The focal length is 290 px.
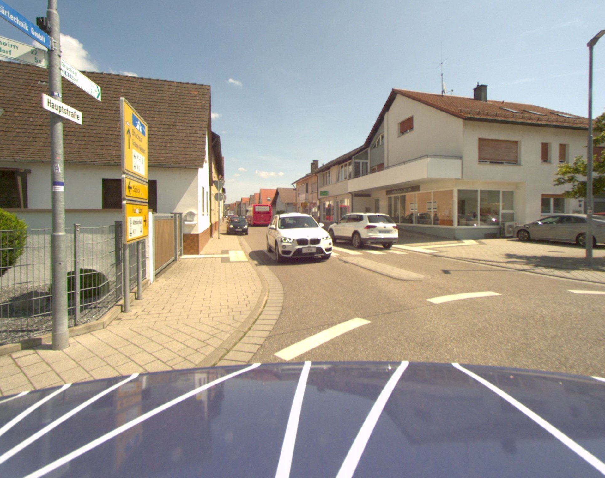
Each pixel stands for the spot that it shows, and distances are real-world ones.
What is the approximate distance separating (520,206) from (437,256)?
9921 millimetres

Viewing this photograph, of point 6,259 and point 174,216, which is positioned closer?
point 6,259

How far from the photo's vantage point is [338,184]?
27.9 m

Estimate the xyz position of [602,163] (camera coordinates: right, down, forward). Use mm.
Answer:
(9728, -2440, 8964)

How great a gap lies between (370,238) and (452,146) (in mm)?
8939

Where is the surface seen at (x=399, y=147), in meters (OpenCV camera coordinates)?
(7.41, -7.03, 21.36)

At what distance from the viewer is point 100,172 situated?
10.3 metres

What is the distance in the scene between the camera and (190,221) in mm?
11027

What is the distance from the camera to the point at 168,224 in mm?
8918

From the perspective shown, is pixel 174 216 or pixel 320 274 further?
pixel 174 216

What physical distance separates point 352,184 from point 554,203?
45.8ft

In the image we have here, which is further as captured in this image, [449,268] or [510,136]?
[510,136]

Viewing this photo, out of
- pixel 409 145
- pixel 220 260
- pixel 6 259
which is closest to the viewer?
pixel 6 259

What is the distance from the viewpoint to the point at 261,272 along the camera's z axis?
8701 millimetres

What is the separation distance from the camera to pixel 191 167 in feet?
35.2

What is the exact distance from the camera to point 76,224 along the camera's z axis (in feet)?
19.8

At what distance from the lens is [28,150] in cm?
998

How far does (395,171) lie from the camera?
18002 millimetres

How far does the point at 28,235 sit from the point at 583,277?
12.9 meters

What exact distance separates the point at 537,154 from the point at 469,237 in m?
6.53

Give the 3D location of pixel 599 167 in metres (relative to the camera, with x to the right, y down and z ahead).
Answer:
(9.86, -2.36, 9.20)

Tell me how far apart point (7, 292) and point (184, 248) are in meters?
5.45

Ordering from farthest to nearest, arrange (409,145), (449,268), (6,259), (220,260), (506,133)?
1. (409,145)
2. (506,133)
3. (220,260)
4. (449,268)
5. (6,259)
